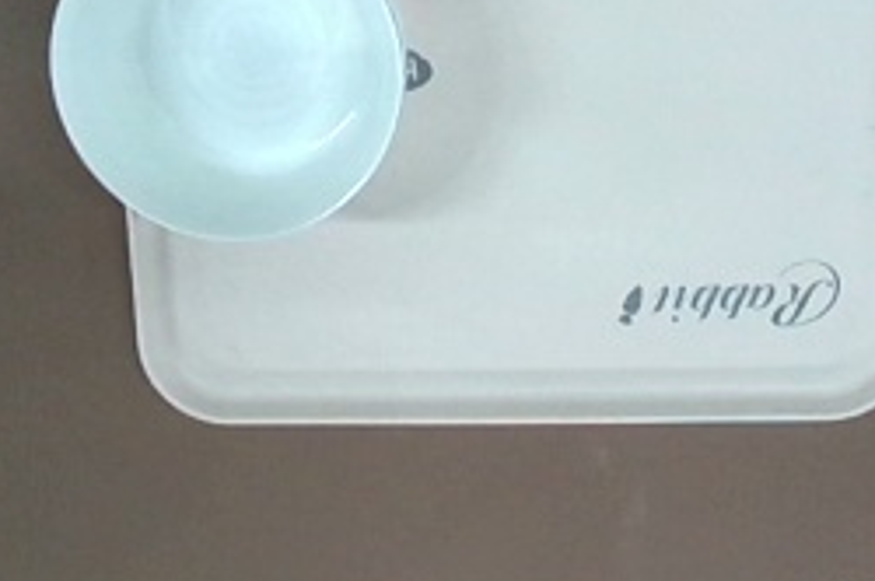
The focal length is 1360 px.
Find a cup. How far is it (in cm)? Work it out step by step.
Position in the image: (225, 64)
Endpoints: (50, 66), (404, 66)
Span in pixels = 404 − 50 = 354 px
Real span ≈ 11.7 cm
Distance = focal length × real span / span in pixels = 1360 × 11.7 / 354 = 44.9 cm
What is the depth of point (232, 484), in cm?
55.6
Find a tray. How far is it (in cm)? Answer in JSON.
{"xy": [691, 92], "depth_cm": 51.6}
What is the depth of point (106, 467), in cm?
55.4
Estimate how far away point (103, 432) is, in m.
0.550
